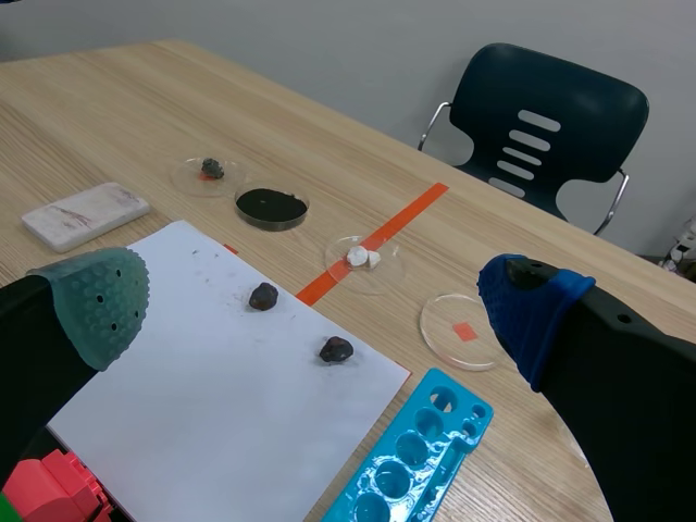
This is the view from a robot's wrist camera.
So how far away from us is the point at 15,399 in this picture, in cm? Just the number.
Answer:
7.7
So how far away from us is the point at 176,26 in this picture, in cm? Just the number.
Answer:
128.6
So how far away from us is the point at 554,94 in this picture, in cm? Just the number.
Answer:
104.4
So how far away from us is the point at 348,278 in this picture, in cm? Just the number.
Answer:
45.4
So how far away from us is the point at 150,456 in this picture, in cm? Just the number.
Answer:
29.1
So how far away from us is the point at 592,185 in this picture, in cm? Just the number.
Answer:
155.9
